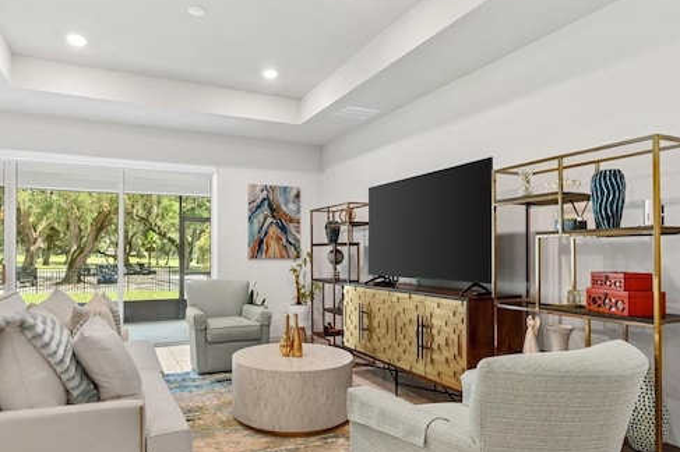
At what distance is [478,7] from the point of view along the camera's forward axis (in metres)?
2.91

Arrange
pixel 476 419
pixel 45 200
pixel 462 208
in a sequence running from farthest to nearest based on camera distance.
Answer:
1. pixel 45 200
2. pixel 462 208
3. pixel 476 419

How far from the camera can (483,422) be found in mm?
1354

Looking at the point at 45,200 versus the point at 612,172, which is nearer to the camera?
the point at 612,172

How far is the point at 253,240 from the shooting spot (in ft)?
18.9

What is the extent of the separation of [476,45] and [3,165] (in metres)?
4.96

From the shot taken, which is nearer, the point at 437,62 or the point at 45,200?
the point at 437,62

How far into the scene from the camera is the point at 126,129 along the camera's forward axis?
5057 millimetres

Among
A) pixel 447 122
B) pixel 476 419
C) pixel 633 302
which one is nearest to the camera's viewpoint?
pixel 476 419

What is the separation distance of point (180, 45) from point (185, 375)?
9.76 ft

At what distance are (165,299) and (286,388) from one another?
3.51 meters

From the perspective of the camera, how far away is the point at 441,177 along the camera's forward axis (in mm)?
3712

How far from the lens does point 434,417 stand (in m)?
1.56

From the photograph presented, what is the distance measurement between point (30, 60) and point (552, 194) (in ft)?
14.2

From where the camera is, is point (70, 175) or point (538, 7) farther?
point (70, 175)

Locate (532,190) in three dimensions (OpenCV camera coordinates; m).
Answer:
(1.30, -0.23, 3.22)

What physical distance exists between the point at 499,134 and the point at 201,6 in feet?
7.83

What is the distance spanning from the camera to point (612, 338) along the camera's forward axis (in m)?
2.79

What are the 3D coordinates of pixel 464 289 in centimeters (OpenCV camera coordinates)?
(99, 52, 373)

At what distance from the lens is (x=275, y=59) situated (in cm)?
413

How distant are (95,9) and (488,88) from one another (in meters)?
2.99

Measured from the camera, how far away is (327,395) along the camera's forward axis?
113 inches

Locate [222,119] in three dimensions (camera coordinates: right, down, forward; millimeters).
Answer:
(-1288, -1159, 4911)
